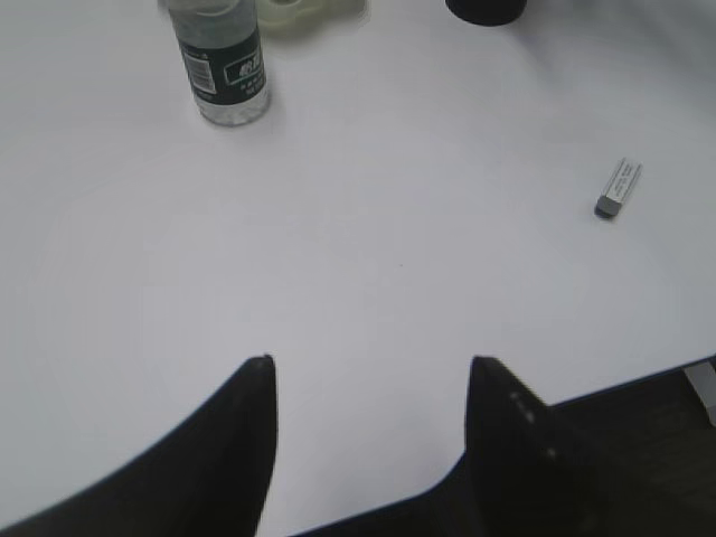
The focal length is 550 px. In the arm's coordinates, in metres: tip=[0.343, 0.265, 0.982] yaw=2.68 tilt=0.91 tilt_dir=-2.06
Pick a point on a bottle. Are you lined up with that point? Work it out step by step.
Bottle: pixel (217, 30)
Where the gripper would land if lowered vertically: (349, 508)
Error right in the picture ≈ -0.094 m
Error up in the picture ≈ 0.276 m
Picture right, in the arm's axes = (cos(yaw), sin(yaw)) = (cos(2.68), sin(2.68)) = (-0.895, 0.445)
Picture up, in the arm's axes = (-sin(yaw), cos(yaw)) = (-0.445, -0.895)
Move = error right × picture right + error up × picture up = -0.094 × (-0.895, 0.445) + 0.276 × (-0.445, -0.895) = (-0.039, -0.289) m
Goal = tip + move = (0.343, 0.265) + (-0.039, -0.289) = (0.304, -0.024) m
Distance to move = √((-0.039)² + (-0.289)²) = 0.292 m
Lined up (within 0.02 m)? 0.292 ≥ 0.02, so no
